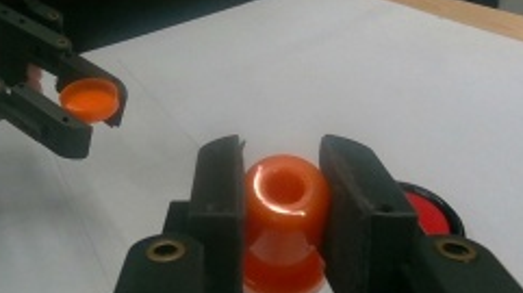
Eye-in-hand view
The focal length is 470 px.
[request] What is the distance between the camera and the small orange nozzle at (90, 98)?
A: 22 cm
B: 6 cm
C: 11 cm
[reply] A
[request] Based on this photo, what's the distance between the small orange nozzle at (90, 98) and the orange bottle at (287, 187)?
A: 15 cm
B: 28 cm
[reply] A
